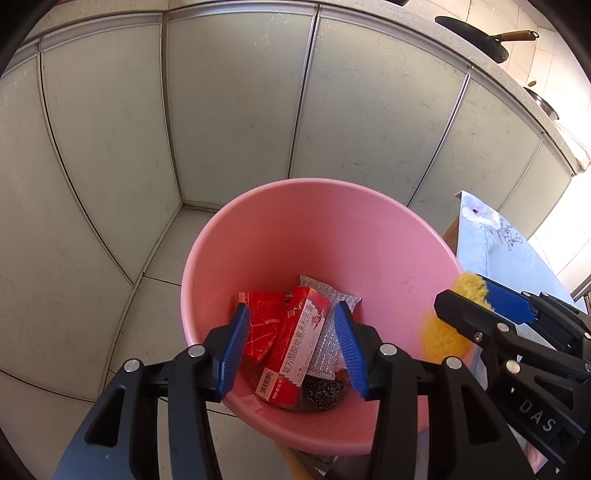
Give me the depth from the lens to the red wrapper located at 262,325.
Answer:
223 millimetres
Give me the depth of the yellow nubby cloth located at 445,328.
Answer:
111 millimetres
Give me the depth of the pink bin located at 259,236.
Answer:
213 millimetres
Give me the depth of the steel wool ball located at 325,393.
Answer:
239 millimetres
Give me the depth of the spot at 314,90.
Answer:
445 millimetres
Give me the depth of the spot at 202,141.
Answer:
575 millimetres
